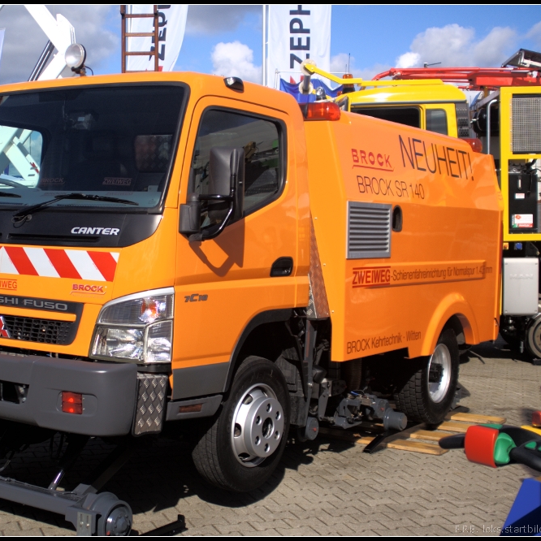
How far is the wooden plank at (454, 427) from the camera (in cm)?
690.2
